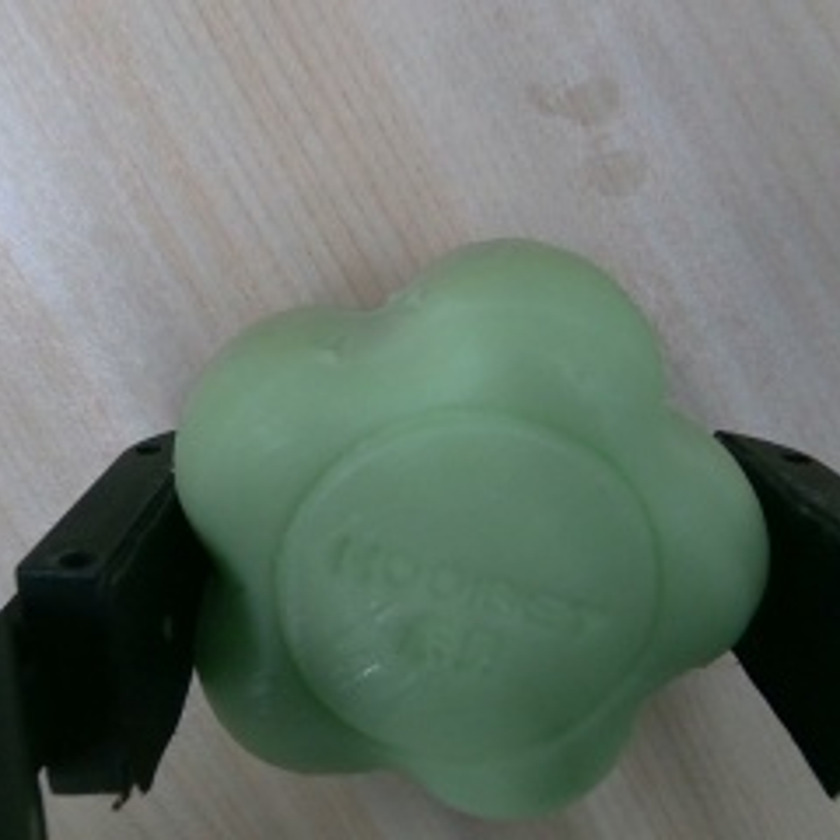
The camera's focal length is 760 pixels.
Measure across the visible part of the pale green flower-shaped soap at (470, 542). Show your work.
Physical span ≈ 5.3 cm
Opposite edges: (202, 640), (722, 451)
Span in pixels = sqrt((722 - 202)^2 + (640 - 451)^2) = 553 px
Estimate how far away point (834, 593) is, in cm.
7.0
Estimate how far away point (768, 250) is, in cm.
10.9
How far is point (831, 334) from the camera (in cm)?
11.0
